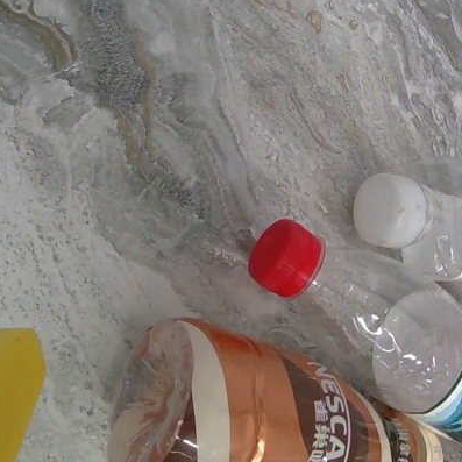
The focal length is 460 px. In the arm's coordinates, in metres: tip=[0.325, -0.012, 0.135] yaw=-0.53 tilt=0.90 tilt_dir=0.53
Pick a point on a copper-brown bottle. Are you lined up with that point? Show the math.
Copper-brown bottle: pixel (268, 405)
Spot straight below the gripper: (128, 340)
Gap right in the image: about 0.037 m
Gap up in the image: about -0.020 m
Image right, in the arm's axes = (cos(yaw), sin(yaw)) = (cos(-0.53), sin(-0.53)) = (0.863, -0.506)
Image up, in the arm's axes = (-sin(yaw), cos(yaw)) = (0.506, 0.863)
Move = gap right * image right + gap up * image up = 0.037 * (0.863, -0.506) + (-0.020) * (0.506, 0.863) = (0.022, -0.036) m
Goal = tip + move = (0.325, -0.012) + (0.022, -0.036) = (0.347, -0.048) m
Distance to move = sqrt(0.022^2 + (-0.036)^2) = 0.042 m
Lined up (within 0.02 m)? 0.042 >= 0.02, so no
